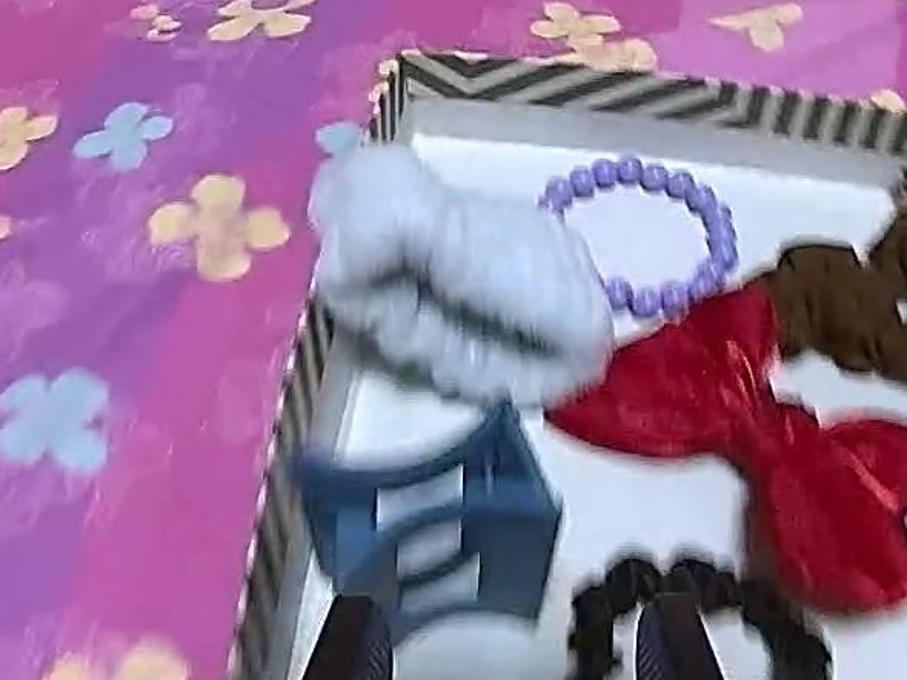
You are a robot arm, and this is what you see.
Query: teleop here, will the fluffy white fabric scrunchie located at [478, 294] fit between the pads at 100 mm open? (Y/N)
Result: Y
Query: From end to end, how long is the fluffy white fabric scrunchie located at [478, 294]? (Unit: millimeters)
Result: roughly 84 mm
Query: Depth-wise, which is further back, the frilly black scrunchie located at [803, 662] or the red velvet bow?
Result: the red velvet bow
